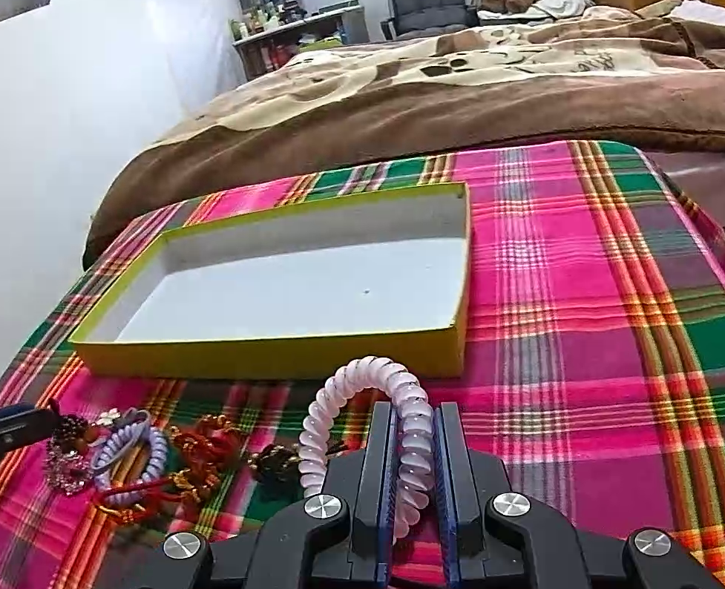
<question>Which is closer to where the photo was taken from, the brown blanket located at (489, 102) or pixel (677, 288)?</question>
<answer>pixel (677, 288)</answer>
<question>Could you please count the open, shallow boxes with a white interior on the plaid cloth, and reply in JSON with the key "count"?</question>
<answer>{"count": 1}</answer>
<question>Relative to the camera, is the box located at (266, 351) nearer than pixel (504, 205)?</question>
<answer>yes</answer>
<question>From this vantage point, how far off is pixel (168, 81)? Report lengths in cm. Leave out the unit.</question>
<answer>196.6</answer>
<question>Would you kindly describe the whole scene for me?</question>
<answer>A dark gripper holds a pale spiral coil loop above a bright pink plaid cloth, with a shallow yellow-green box lying open beyond it. Several small, colorful accessories are gathered at the lower left. Behind them are a bed with a brown and cream blanket, a white wall, and some furniture.</answer>
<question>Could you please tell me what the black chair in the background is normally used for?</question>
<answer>It is normally used for sitting on.</answer>
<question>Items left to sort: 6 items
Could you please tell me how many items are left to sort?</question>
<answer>There are 6 items left to sort.</answer>
